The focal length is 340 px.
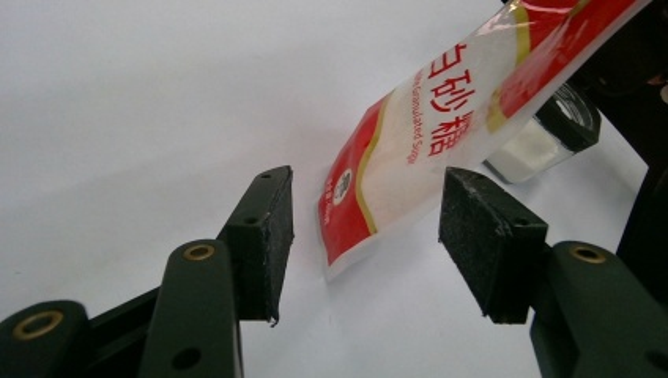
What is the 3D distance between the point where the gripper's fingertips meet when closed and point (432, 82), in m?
0.093

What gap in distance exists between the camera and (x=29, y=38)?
193mm

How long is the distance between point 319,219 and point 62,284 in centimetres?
13.5

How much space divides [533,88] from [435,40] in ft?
1.162

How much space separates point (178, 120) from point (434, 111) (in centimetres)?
15.1

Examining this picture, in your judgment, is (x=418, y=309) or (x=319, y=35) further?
(x=319, y=35)

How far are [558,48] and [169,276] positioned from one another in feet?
0.359

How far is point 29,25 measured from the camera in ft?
0.646

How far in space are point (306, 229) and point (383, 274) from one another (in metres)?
0.061

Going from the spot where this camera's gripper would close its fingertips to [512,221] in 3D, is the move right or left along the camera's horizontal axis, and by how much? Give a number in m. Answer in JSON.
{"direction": "right", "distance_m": 0.028}

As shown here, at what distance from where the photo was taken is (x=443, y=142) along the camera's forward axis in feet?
0.494

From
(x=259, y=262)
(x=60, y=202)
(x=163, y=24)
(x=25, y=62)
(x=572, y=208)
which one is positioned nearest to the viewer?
(x=259, y=262)

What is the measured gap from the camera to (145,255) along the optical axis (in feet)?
0.562

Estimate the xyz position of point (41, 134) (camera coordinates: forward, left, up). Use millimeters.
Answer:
(174, 150, 28)

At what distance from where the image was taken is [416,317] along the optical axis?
0.739 ft

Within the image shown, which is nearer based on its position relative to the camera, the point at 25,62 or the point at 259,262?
the point at 259,262

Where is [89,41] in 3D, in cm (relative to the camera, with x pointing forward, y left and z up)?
(20.8, 15.0, 9.1)

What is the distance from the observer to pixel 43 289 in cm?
14.9

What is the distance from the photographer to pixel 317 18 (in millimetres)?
321

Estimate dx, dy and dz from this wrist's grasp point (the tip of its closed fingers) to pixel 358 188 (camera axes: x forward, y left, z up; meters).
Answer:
(0.063, -0.002, 0.002)

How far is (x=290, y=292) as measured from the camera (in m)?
0.193

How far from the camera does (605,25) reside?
0.084m

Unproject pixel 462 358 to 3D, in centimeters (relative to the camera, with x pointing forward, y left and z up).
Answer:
(22.8, -8.6, -11.4)

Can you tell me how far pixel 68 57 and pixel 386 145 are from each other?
0.192 m

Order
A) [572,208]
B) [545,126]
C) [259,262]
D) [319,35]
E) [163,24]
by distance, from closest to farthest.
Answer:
[259,262]
[163,24]
[545,126]
[319,35]
[572,208]

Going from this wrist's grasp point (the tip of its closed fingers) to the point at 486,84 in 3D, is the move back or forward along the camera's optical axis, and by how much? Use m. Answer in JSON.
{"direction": "forward", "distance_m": 0.039}

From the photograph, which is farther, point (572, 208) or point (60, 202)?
point (572, 208)
